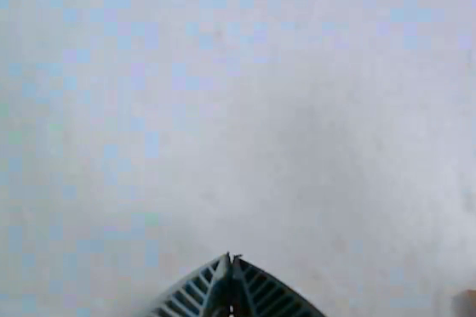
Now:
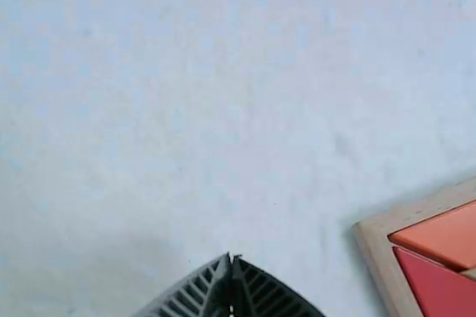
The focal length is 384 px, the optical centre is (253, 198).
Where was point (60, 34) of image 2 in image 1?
[188, 28]
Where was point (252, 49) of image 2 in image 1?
[386, 77]
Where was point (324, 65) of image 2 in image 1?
[461, 106]
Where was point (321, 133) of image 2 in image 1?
[448, 183]
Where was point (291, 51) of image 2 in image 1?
[428, 85]
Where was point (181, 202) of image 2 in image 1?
[292, 233]
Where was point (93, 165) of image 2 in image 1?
[207, 177]
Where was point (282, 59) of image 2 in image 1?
[416, 93]
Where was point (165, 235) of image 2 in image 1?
[271, 266]
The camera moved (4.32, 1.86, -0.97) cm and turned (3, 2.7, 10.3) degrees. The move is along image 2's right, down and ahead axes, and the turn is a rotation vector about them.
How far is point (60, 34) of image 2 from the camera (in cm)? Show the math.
Match in image 1: (188, 28)
Lens distortion: small
With the camera's turn undone = (188, 28) rotated by (-3, -2.7, -10.3) degrees = (143, 65)
Disparity in x = 143 - 60 = 83 px
Pixels from centre = 143 - 253 = -110 px
Depth = (focal length * move right - pixels from centre * move ahead) / disparity = (384 * 4.32 - (-110) * (-0.97)) / 83 = (1658.88 - 106.7) / 83 = 1552.18 / 83 = 18.7 cm
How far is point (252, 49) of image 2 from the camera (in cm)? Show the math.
Match in image 1: (386, 77)
Lens distortion: small
With the camera's turn undone = (386, 77) rotated by (-3, -2.7, -10.3) degrees = (343, 81)
Disparity in x = 343 - 252 = 91 px
Pixels from centre = 343 - 253 = 90 px
Depth = (focal length * move right - pixels from centre * move ahead) / disparity = (384 * 4.32 - 90 * (-0.97)) / 91 = (1658.88 - (-87.3)) / 91 = 1746.18 / 91 = 19.2 cm
